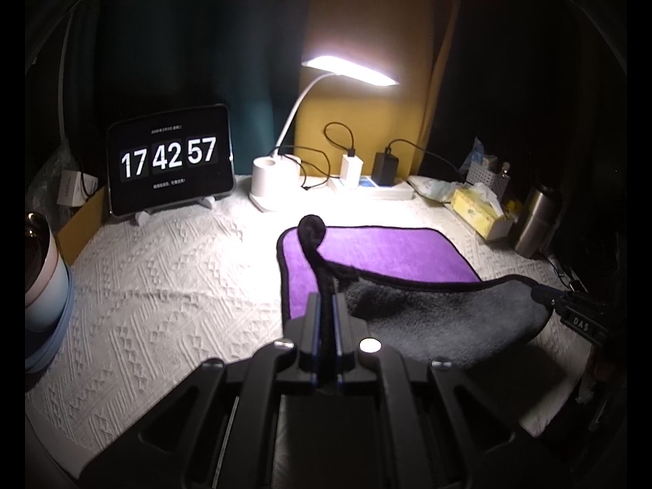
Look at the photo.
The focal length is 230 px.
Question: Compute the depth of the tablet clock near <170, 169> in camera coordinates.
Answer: Around 333 mm.

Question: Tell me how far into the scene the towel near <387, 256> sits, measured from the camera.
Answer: Around 331 mm.

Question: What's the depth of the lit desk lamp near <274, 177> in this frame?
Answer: Around 392 mm.

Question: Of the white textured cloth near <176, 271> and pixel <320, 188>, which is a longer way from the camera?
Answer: Pixel <320, 188>.

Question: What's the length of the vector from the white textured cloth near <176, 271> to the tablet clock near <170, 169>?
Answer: Around 206 mm.

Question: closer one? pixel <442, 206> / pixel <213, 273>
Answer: Pixel <213, 273>.

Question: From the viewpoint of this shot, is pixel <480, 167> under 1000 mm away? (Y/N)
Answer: Y.

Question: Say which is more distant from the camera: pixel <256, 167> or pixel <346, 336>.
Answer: Pixel <256, 167>.

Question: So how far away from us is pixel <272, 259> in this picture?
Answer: Around 300 mm.

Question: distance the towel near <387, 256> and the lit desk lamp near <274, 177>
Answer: Around 235 mm.

